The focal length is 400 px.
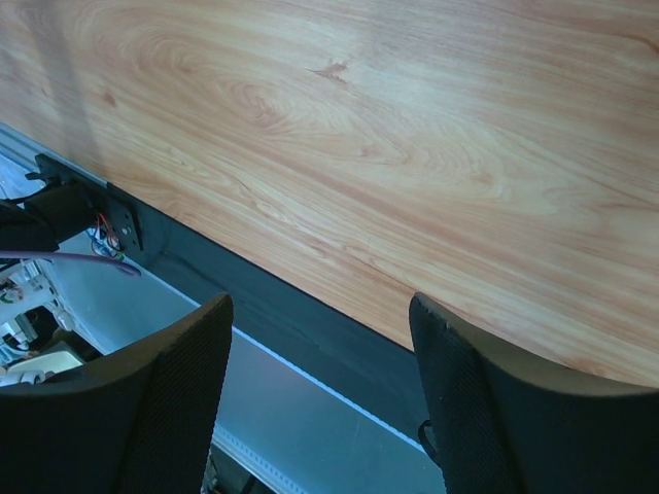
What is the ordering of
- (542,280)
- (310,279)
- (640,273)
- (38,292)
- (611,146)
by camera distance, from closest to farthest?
(611,146) < (640,273) < (542,280) < (310,279) < (38,292)

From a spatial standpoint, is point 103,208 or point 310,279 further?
point 103,208

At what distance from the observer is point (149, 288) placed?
574mm

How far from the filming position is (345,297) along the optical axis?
0.349 metres

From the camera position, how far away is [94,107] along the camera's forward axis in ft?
1.349

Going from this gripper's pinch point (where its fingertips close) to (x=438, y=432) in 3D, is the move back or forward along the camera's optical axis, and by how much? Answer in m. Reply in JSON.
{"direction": "back", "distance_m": 0.034}

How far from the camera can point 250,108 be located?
293 mm

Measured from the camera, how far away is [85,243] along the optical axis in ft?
2.019

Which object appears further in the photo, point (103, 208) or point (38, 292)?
point (38, 292)

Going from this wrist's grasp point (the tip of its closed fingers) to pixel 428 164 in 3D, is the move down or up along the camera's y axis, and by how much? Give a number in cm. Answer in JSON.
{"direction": "up", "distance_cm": 6.9}

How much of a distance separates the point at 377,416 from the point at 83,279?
0.600m

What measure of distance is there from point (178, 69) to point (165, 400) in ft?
0.977

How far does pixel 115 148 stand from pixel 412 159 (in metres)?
0.342

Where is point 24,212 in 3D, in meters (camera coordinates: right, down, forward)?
(-0.336, -0.037, 0.440)

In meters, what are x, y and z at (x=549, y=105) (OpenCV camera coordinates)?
(0.107, -0.067, 0.188)

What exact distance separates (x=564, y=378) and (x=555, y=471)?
1.6 cm

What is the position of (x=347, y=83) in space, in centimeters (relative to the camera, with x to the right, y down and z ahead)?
(1.4, -9.8, 24.0)

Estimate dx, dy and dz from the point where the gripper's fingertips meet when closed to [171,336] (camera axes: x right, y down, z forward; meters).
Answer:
(-0.037, 0.002, -0.050)

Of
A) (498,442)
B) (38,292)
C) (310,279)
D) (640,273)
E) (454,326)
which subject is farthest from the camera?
(38,292)

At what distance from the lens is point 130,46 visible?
1.085 ft

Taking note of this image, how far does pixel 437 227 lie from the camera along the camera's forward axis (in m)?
0.259

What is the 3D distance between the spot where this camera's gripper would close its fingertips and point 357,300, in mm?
195

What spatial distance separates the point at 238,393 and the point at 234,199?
1.175 feet

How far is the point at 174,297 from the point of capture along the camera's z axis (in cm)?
54.0

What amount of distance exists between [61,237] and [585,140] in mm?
534

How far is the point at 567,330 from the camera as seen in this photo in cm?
24.6

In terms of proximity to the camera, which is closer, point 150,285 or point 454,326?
point 454,326
